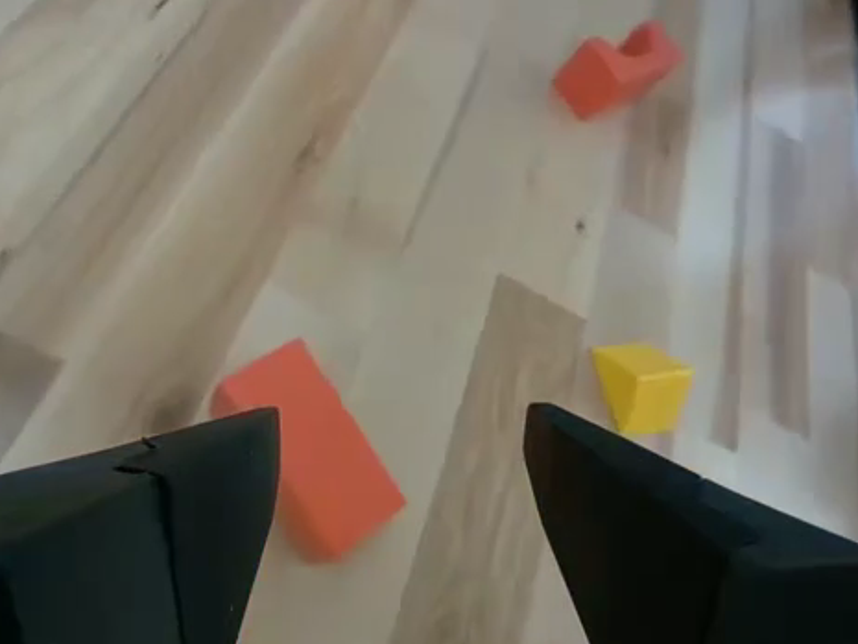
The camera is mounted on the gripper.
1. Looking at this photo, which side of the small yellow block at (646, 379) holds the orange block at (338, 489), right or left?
left
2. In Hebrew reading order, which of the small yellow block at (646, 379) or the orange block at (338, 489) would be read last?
the orange block
